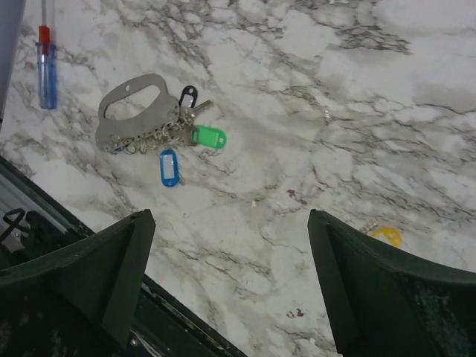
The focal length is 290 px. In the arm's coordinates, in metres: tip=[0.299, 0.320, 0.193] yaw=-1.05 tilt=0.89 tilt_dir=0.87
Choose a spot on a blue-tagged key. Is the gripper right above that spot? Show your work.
Blue-tagged key: at (169, 165)
Spot straight below the gripper: (302, 190)
Error right in the image ≈ -0.169 m
Error up in the image ≈ 0.030 m
Image right, in the arm's axes = (cos(yaw), sin(yaw)) = (cos(-1.05), sin(-1.05)) = (0.498, -0.867)
Image up, in the arm's axes = (-sin(yaw), cos(yaw)) = (0.867, 0.498)
Move = error right × image right + error up × image up = -0.169 × (0.498, -0.867) + 0.030 × (0.867, 0.498) = (-0.058, 0.161) m
New position = tip + move = (0.299, 0.320) + (-0.058, 0.161) = (0.241, 0.481) m
Distance to move = √((-0.058)² + 0.161²) = 0.171 m
Lined up (within 0.02 m)? 0.171 ≥ 0.02, so no
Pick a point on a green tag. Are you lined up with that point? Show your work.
Green tag: at (209, 137)
Spot straight below the gripper: (302, 190)
Error right in the image ≈ -0.110 m
Error up in the image ≈ 0.062 m
Image right, in the arm's axes = (cos(yaw), sin(yaw)) = (cos(-1.05), sin(-1.05)) = (0.498, -0.867)
Image up, in the arm's axes = (-sin(yaw), cos(yaw)) = (0.867, 0.498)
Move = error right × image right + error up × image up = -0.110 × (0.498, -0.867) + 0.062 × (0.867, 0.498) = (-0.001, 0.126) m
New position = tip + move = (0.299, 0.320) + (-0.001, 0.126) = (0.298, 0.446) m
Distance to move = √((-0.001)² + 0.126²) = 0.126 m
Lined up (within 0.02 m)? 0.126 ≥ 0.02, so no
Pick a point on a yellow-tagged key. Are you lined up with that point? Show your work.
Yellow-tagged key: at (390, 233)
Spot straight below the gripper: (302, 190)
Error right in the image ≈ 0.085 m
Error up in the image ≈ -0.042 m
Image right, in the arm's axes = (cos(yaw), sin(yaw)) = (cos(-1.05), sin(-1.05)) = (0.498, -0.867)
Image up, in the arm's axes = (-sin(yaw), cos(yaw)) = (0.867, 0.498)
Move = error right × image right + error up × image up = 0.085 × (0.498, -0.867) + (-0.042) × (0.867, 0.498) = (0.006, -0.095) m
New position = tip + move = (0.299, 0.320) + (0.006, -0.095) = (0.305, 0.225) m
Distance to move = √(0.006² + (-0.095)²) = 0.095 m
Lined up (within 0.02 m)? 0.095 ≥ 0.02, so no
